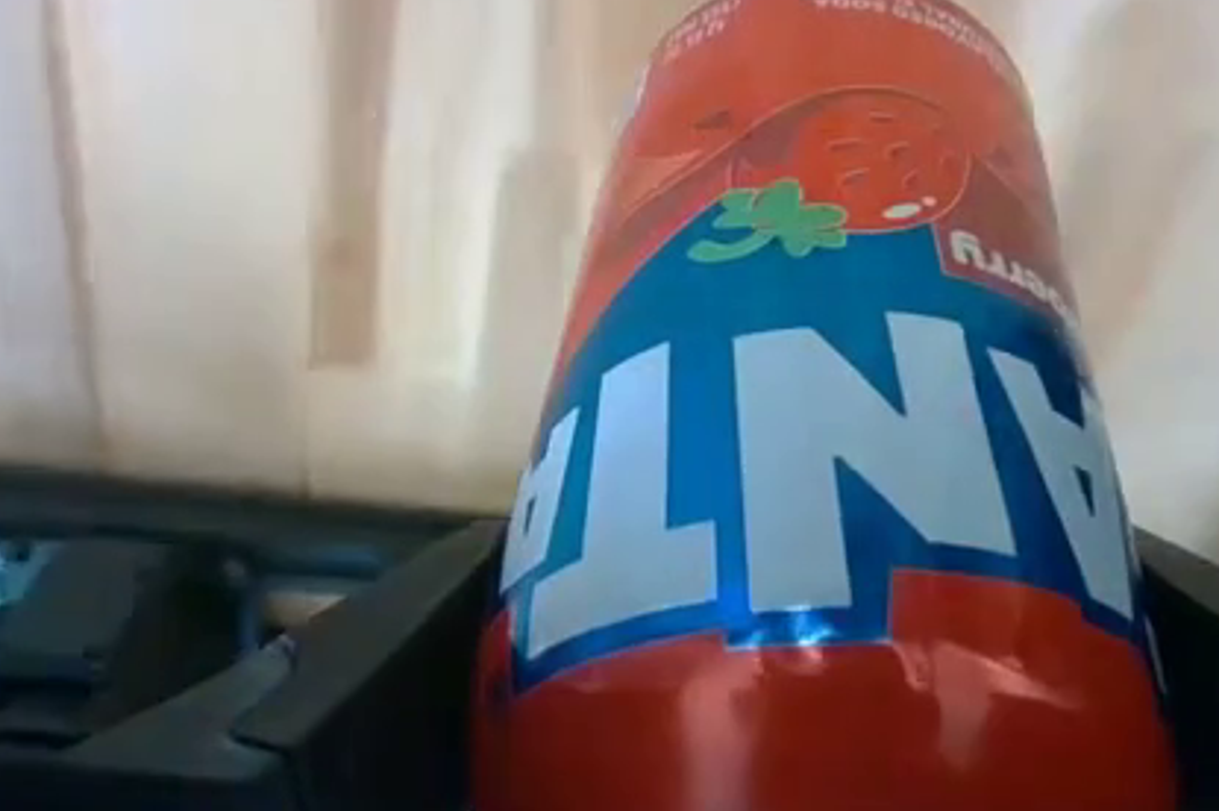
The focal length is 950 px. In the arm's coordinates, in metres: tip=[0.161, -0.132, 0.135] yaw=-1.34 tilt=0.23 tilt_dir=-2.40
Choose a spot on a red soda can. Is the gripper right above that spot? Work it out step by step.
Red soda can: at (812, 448)
Going straight down, the gripper lands at: (688, 164)
Gap right in the image ≈ -0.005 m (as if seen from straight overhead; perspective puts the point's pixel right of the landing spot)
Gap up in the image ≈ 0.032 m (as if seen from straight overhead; perspective puts the point's pixel below the landing spot)
Image right, in the arm's axes = (cos(yaw), sin(yaw)) = (cos(-1.34), sin(-1.34)) = (0.229, -0.973)
Image up, in the arm's axes = (-sin(yaw), cos(yaw)) = (0.973, 0.229)
Move = gap right × image right + gap up × image up = -0.005 × (0.229, -0.973) + 0.032 × (0.973, 0.229) = (0.030, 0.012) m
Goal = tip + move = (0.161, -0.132) + (0.030, 0.012) = (0.191, -0.120) m
Distance to move = √(0.030² + 0.012²) = 0.032 m
Lined up (within 0.02 m)? 0.032 ≥ 0.02, so no
